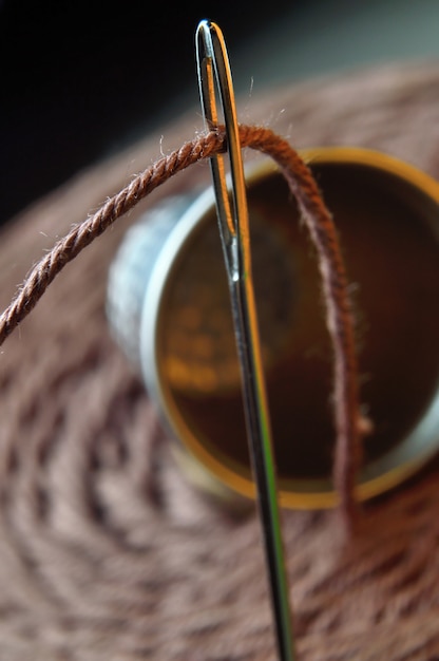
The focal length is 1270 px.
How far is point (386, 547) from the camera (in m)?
0.070
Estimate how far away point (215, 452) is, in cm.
7.1
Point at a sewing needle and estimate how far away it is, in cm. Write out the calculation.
Position in the image: (243, 316)
Opposite edges: (206, 20), (285, 659)
Size in the image = √((285 − 206)² + (659 − 20)²) = 644 px
Real size ≈ 2.7 cm
Depth = focal length × real size ÷ size in the image = 1270 × 2.7 ÷ 644 = 5.3 cm
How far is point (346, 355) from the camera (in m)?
0.061
